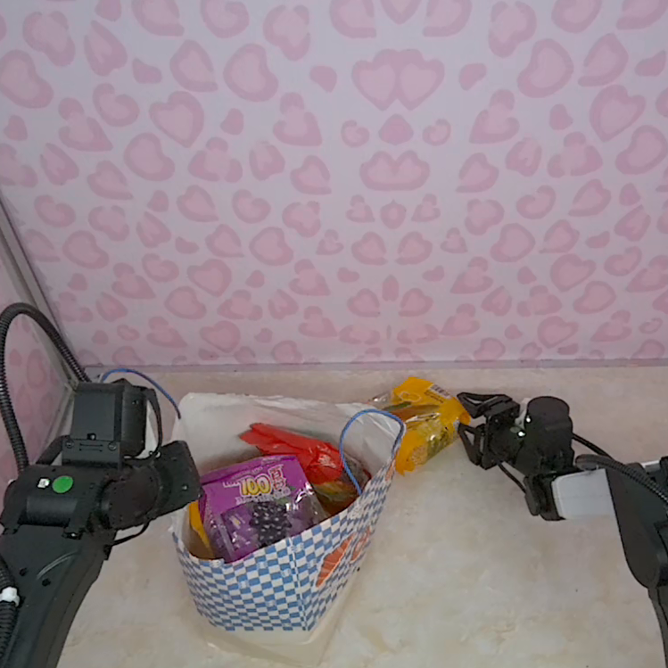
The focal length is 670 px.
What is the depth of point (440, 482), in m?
1.073
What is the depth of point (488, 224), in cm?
104.8
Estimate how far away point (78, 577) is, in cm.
48.7
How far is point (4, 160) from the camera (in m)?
0.947
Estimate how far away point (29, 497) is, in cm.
50.2
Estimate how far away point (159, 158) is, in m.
0.958
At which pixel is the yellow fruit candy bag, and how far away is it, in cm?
(200, 540), 82.3 cm
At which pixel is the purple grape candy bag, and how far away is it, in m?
(250, 507), 0.779 m
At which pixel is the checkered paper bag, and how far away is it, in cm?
(293, 598), 75.1 cm
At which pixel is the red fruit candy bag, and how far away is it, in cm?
(324, 463), 86.2 cm
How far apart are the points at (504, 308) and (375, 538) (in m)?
0.472
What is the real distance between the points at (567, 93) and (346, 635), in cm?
79.1
